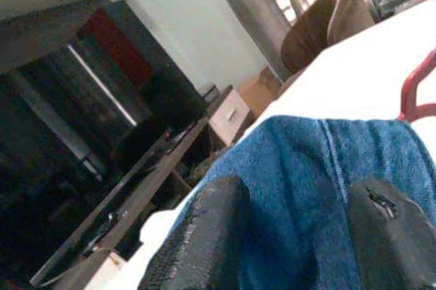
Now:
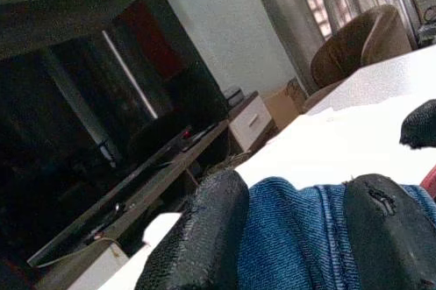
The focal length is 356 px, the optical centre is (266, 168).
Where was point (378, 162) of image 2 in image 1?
hidden
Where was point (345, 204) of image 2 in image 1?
on the gripper
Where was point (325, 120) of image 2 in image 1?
[296, 104]
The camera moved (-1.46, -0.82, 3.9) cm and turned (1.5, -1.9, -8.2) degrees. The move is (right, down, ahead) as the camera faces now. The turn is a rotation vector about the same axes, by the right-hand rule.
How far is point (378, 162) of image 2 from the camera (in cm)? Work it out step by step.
Same point in image 1: hidden, so can't triangulate
Depth ≈ 47.6 cm
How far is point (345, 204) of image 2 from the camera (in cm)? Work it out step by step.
Same point in image 1: it moves with the camera, so can't triangulate
Depth ≈ 10.4 cm
